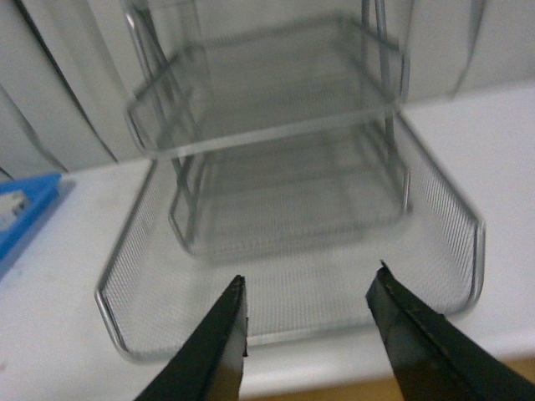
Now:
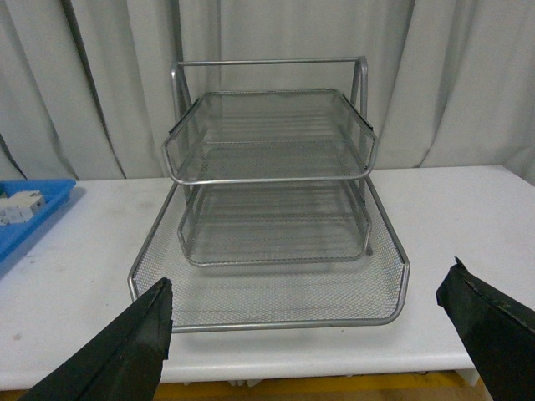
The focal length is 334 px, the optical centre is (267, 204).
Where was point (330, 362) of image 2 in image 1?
[379, 362]
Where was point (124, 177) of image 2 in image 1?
[116, 161]
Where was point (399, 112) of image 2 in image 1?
[425, 29]
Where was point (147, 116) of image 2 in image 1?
[123, 86]
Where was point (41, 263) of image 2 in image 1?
[30, 273]
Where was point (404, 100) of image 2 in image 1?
[430, 12]
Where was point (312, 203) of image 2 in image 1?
[330, 159]
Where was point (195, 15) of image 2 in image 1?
out of view
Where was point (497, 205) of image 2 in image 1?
out of view
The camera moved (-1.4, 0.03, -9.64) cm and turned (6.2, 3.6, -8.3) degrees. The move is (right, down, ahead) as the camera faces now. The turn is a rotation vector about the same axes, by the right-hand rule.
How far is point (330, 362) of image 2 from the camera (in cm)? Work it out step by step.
Match in image 1: (379, 362)
Lens distortion: small
Corrected for the turn = (379, 362) rotated by (-6.2, -3.6, 8.3) degrees = (335, 419)
Parallax in y = 419 − 362 = 57 px
Pixels from centre = 419 − 204 = 215 px
Depth = (focal length × move down − pixels from centre × move ahead) / parallax = (334 × 0.03 − 215 × (-9.64)) / 57 = (10.02 − (-2072.6)) / 57 = 2082.62 / 57 = 36.5 cm
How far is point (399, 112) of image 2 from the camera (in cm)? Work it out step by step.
Match in image 1: (425, 29)
Lens distortion: small
Corrected for the turn = (425, 29) rotated by (-6.2, -3.6, 8.3) degrees = (413, 98)
Parallax in x = 413 − 399 = 14 px
Pixels from centre = 413 − 267 = 146 px
Depth = (focal length × move right − pixels from centre × move ahead) / parallax = (334 × (-1.4) − 146 × (-9.64)) / 14 = (-467.6 − (-1407.44)) / 14 = 939.84 / 14 = 67.1 cm
